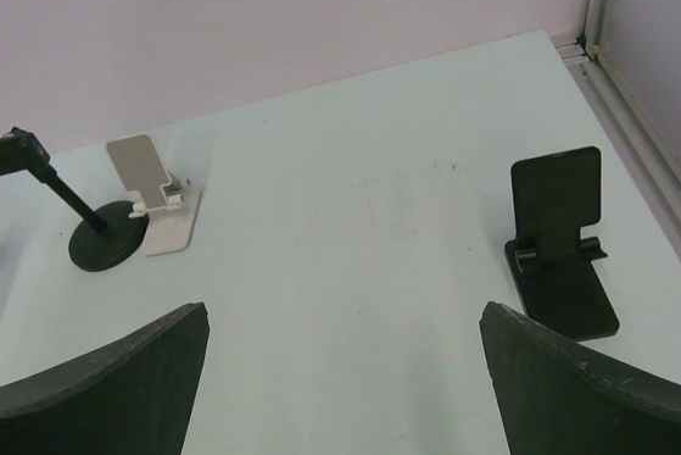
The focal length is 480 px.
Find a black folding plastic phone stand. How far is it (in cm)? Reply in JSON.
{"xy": [556, 188], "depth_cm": 37.4}
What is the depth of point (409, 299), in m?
0.47
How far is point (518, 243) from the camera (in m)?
0.41
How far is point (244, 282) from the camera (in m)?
0.54
